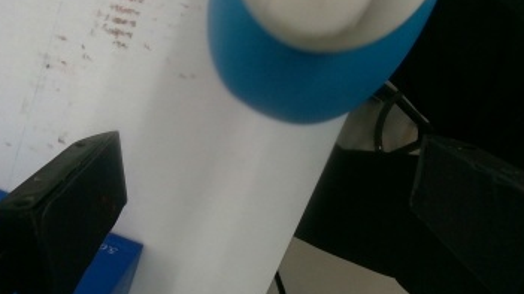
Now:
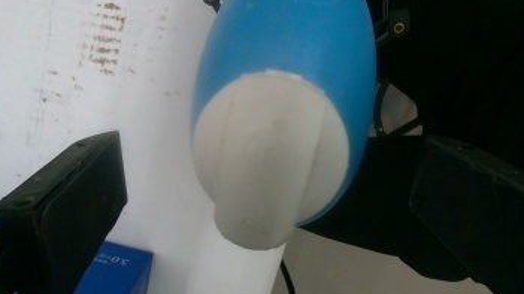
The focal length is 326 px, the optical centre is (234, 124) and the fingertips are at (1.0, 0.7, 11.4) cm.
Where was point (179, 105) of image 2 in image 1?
[194, 89]
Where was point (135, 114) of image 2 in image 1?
[144, 93]
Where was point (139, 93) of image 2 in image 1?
[152, 71]
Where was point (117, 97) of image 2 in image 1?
[127, 73]
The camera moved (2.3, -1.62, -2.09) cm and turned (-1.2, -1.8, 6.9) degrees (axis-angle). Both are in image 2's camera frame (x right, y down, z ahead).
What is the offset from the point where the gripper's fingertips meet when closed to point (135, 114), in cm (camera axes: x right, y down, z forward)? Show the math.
Match in image 1: (144, 93)
Lens distortion: small
Corrected for the turn = (144, 93) rotated by (1.2, 1.8, -6.9) degrees = (151, 97)
Parallax in y = 97 - 114 = -17 px
Pixels from centre = 97 - 124 = -27 px
Depth = (focal length * move down - pixels from centre * move ahead) / parallax = (326 * (-1.62) - (-27) * (-2.09)) / (-17) = (-528.12 - 56.43) / (-17) = -584.55 / (-17) = 34.4 cm
Right of the camera ≈ -10.6 cm
Down from the camera ≈ -1.1 cm
From the fingertips = (right, down, depth) - fingertips = (-10.6, -1.1, 34.4) - (1.0, 0.7, 11.4) = (-11.6, -1.8, 23.0) cm
Would closing now pinch that exact spot? no
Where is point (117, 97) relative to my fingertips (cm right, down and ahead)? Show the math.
Match in image 1: (127, 73)
Lens distortion: small
Corrected for the turn = (127, 73) rotated by (1.2, 1.8, -6.9) degrees = (132, 79)
Parallax in y = 79 - 97 = -18 px
Pixels from centre = 79 - 124 = -45 px
Depth = (focal length * move down - pixels from centre * move ahead) / parallax = (326 * (-1.62) - (-45) * (-2.09)) / (-18) = (-528.12 - 94.05) / (-18) = -622.17 / (-18) = 34.6 cm
Right of the camera ≈ -12.6 cm
Down from the camera ≈ -2.9 cm
From the fingertips = (right, down, depth) - fingertips = (-12.6, -2.9, 34.6) - (1.0, 0.7, 11.4) = (-13.6, -3.6, 23.2) cm
Would closing now pinch that exact spot? no
